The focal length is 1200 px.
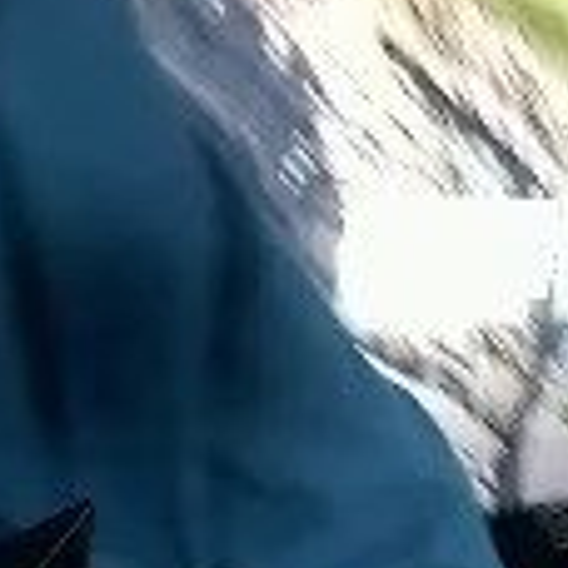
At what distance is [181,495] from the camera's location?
36.2 centimetres

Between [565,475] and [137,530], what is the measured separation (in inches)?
6.63

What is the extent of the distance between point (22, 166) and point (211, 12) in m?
0.069

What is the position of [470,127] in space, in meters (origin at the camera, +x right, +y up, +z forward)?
(0.060, 0.051, 0.388)

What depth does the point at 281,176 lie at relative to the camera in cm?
36.0

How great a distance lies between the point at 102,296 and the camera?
0.339 m

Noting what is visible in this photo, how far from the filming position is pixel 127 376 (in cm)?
34.7

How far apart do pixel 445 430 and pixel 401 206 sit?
0.082 m

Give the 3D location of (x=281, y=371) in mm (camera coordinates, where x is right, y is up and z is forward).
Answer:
(-1, -27, 368)

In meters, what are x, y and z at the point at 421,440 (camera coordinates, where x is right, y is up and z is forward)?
(0.046, -0.052, 0.397)

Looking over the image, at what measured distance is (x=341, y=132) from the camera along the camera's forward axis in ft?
1.203

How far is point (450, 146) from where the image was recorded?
15.19 inches

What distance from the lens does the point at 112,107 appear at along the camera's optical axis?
32.9 centimetres

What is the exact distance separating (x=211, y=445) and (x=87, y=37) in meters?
0.126

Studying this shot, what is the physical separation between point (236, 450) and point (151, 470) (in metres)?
0.028

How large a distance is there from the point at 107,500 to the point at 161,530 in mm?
21

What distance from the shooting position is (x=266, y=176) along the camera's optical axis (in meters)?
0.358

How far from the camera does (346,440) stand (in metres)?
0.382
